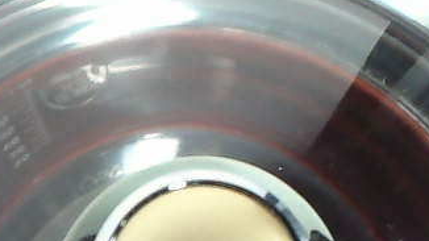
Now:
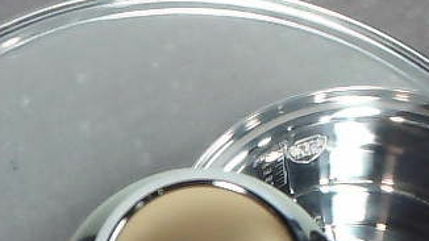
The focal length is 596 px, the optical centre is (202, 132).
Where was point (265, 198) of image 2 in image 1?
moved
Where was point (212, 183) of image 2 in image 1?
moved
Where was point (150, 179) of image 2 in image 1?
moved
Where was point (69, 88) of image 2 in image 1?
out of view
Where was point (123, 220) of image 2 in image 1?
moved
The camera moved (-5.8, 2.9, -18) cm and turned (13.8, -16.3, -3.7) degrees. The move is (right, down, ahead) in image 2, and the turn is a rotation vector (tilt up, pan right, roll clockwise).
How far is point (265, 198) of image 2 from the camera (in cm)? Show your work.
Match in image 1: it moved, so can't triangulate
Depth by eye: about 11.5 cm
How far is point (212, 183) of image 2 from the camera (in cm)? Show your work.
Match in image 1: it moved, so can't triangulate
Depth by eye: about 11.5 cm
